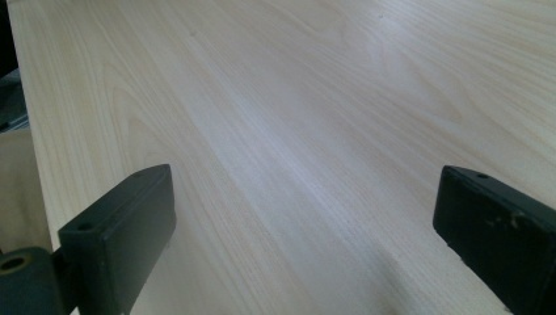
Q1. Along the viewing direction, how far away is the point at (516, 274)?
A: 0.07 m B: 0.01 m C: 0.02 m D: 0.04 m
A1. A

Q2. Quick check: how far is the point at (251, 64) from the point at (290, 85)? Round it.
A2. 0.04 m.

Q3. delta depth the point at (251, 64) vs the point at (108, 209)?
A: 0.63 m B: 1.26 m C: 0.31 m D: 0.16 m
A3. D

